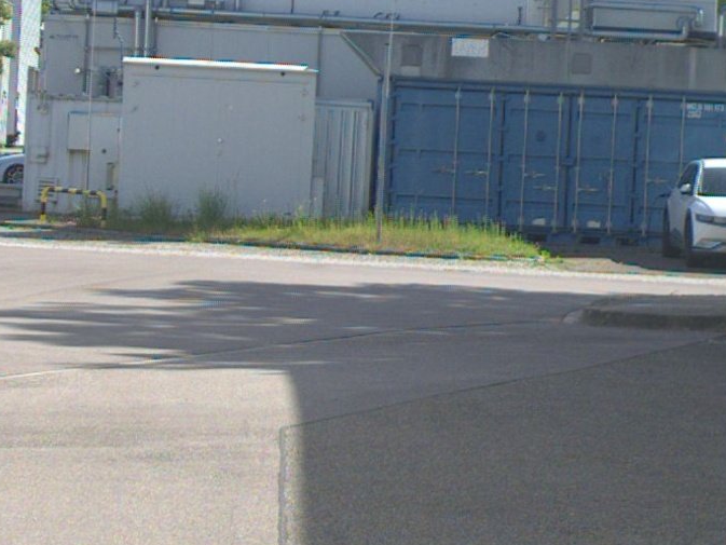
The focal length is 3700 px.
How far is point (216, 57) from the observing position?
65610mm

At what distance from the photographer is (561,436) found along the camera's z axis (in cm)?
1941

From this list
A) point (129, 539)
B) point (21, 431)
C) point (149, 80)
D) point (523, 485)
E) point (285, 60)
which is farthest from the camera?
point (149, 80)

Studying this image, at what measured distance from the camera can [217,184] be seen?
59134 mm

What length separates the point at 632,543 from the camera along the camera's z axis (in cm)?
1446

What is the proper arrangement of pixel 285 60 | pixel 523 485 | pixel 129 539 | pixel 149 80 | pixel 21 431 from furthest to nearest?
pixel 149 80
pixel 285 60
pixel 21 431
pixel 523 485
pixel 129 539

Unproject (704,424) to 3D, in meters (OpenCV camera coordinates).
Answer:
(1.90, 0.84, 20.66)

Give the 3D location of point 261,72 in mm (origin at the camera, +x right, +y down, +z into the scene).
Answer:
(-1614, -3170, 59072)

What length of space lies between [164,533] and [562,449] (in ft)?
15.3

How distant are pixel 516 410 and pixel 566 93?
1526 inches

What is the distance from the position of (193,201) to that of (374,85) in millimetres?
8535

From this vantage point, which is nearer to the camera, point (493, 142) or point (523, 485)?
point (523, 485)

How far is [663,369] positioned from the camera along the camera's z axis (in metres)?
26.0

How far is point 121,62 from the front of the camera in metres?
65.5

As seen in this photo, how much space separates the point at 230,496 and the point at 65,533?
66.5 inches

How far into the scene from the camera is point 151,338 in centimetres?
2809

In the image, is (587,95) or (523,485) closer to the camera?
(523,485)

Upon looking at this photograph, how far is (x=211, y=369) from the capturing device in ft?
82.4

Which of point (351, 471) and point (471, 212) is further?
point (471, 212)

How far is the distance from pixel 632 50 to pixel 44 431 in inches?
1613

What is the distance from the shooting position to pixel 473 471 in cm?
1732

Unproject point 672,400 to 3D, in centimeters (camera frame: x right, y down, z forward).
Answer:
(186, 76, 2227)

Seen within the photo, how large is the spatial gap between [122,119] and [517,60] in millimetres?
7384
